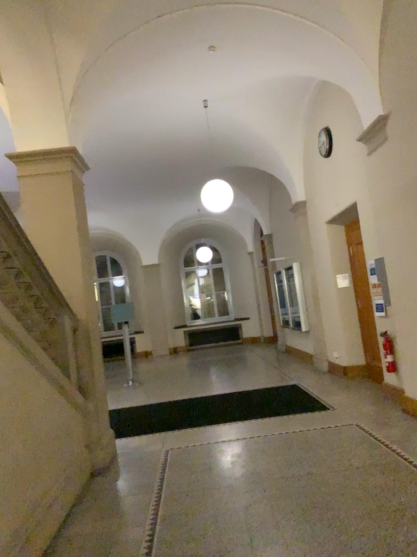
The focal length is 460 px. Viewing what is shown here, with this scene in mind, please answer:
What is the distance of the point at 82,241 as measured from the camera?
4.87 m

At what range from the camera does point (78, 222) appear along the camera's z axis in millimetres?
4910

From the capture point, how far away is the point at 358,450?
4.15m

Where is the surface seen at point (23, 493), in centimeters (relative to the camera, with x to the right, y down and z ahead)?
(-116, 139, 292)

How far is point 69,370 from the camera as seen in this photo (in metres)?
4.45

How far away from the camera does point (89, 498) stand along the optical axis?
3.84m

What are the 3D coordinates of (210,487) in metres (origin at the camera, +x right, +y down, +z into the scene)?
(0.03, 1.74, 3.75)

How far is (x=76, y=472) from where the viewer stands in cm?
403

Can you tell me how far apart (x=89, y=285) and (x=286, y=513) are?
9.56 feet

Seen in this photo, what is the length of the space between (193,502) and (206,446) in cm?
129

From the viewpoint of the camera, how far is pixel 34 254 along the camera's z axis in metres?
3.91

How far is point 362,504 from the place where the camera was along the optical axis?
316 cm

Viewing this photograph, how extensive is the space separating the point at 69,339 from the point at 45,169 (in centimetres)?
177

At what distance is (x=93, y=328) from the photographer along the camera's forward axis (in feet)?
16.0

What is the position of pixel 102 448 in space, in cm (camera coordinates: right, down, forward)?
(-111, 184, 486)
